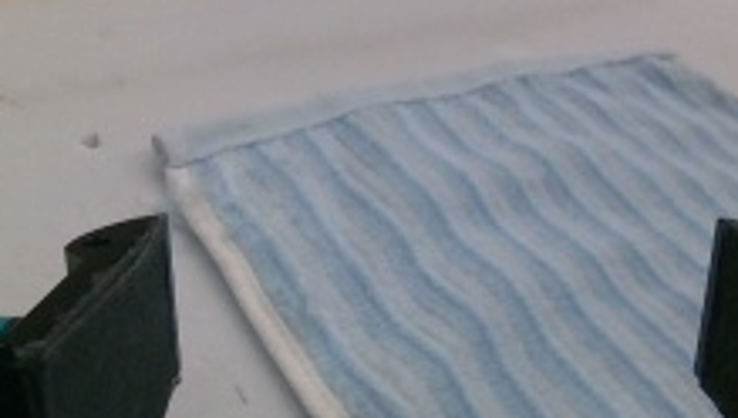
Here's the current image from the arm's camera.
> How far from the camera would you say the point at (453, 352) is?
19.9 centimetres
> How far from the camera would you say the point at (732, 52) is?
39.3 centimetres
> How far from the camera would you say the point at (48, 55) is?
25.8 centimetres
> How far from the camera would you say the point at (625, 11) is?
39.9 centimetres
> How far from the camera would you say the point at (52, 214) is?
20.5 centimetres
